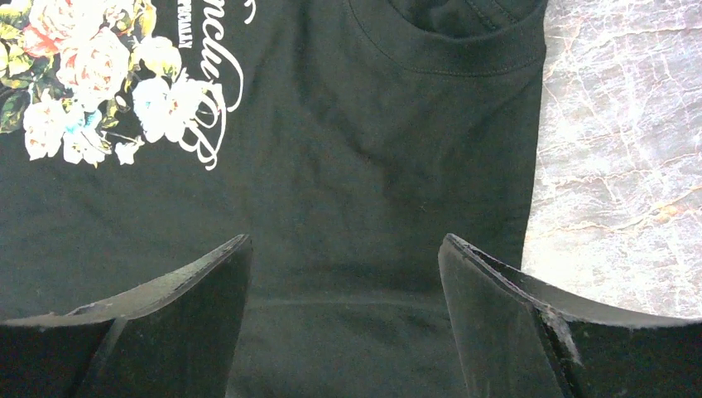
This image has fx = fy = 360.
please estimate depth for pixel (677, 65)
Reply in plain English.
The distance from the camera to pixel (677, 65) is 7.5 inches.
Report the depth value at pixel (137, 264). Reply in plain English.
Seen from the camera, pixel (137, 264) lies at a depth of 11.3 inches.
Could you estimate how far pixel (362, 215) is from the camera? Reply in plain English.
The range from the camera to pixel (362, 215) is 9.3 inches.
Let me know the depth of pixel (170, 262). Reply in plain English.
As far as I can tell, pixel (170, 262) is 10.9 inches from the camera.
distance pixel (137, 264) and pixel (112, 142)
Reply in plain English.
The segment joining pixel (137, 264) and pixel (112, 142) has a length of 4.0 inches.
